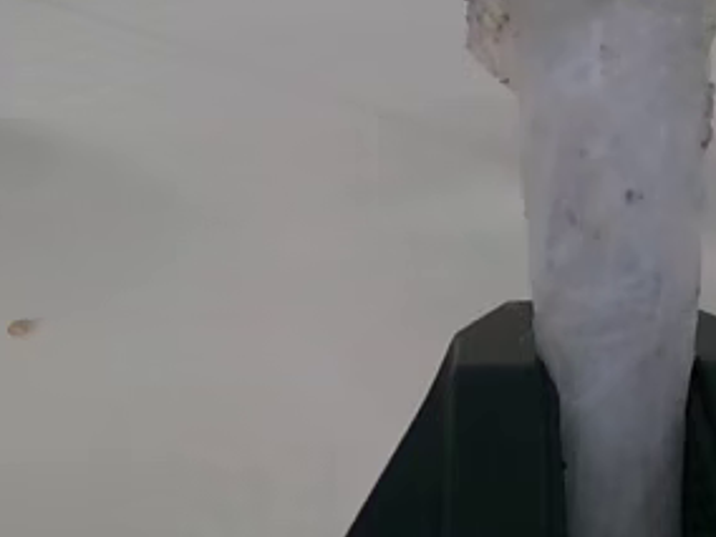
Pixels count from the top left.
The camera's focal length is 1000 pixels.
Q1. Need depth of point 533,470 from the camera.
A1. 6.6 cm from the camera.

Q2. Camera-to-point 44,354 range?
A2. 17.7 cm.

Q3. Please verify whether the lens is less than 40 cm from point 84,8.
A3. yes

